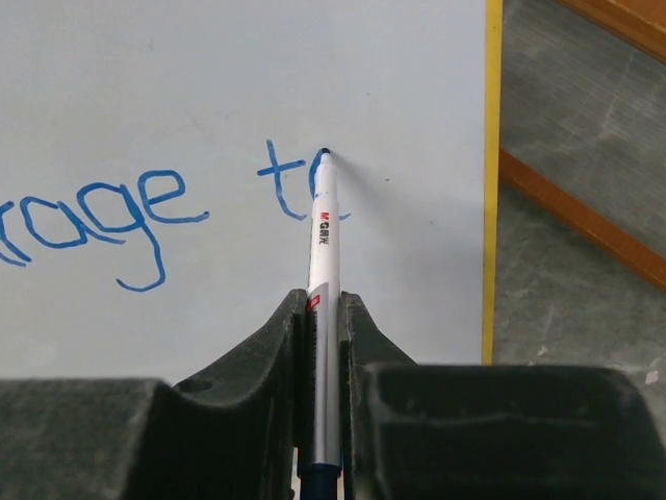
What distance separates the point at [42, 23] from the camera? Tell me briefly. The depth is 155 mm.
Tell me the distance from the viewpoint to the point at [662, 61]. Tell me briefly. Maybe 373 mm.
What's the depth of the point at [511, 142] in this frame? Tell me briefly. Its depth is about 373 mm.
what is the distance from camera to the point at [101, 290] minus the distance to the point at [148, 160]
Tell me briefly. Around 37 mm deeper.
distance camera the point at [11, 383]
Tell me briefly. Depth: 37 mm.
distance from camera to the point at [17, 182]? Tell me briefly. Depth: 187 mm.
